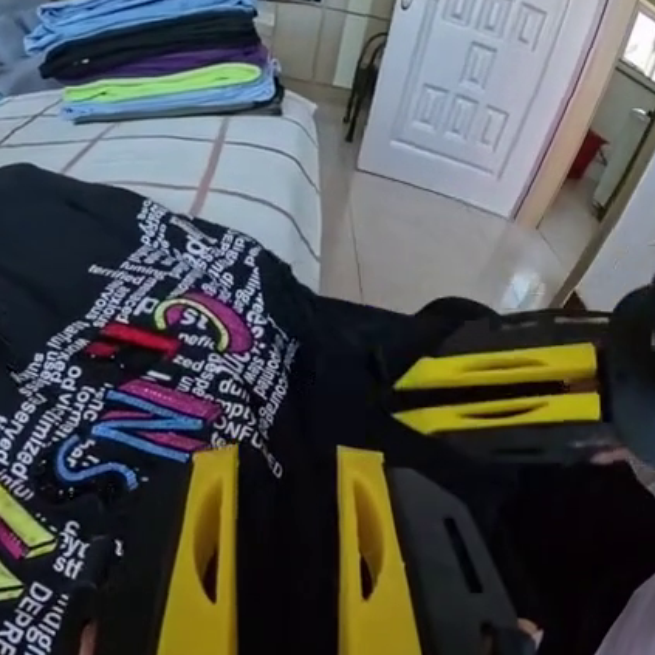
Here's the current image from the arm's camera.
1. How far is the spot at pixel (205,346) away from the spot at pixel (449,222)?
(a) 7.12 m (b) 2.53 m (c) 1.51 m (d) 4.24 m
(b) 2.53 m
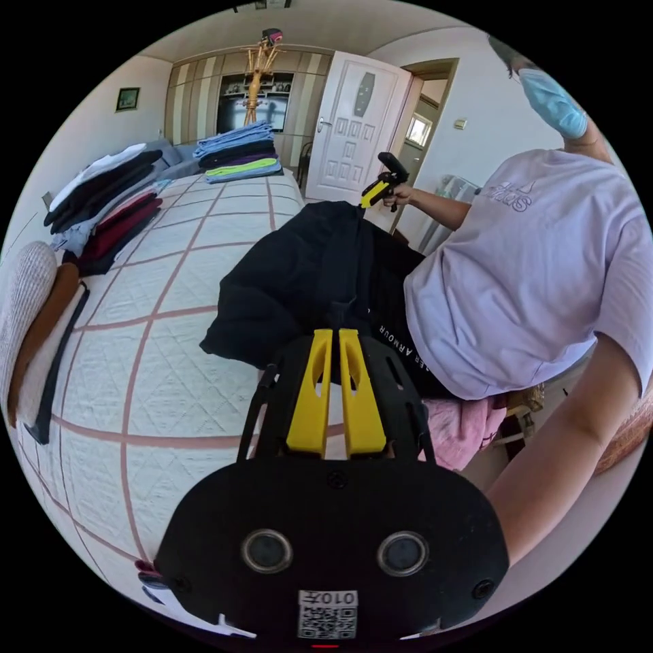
2. How far is the spot at pixel (294,432) away from the spot at pixel (196,328)?
(a) 0.18 m (b) 0.30 m
(b) 0.30 m
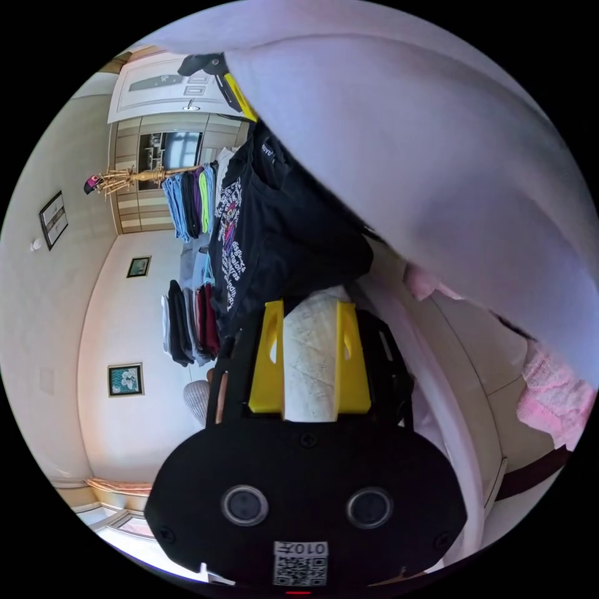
3. How far is the spot at pixel (161,277) away from the spot at pixel (168,260)?
(a) 0.87 m (b) 0.19 m (c) 0.32 m (d) 0.53 m
(d) 0.53 m
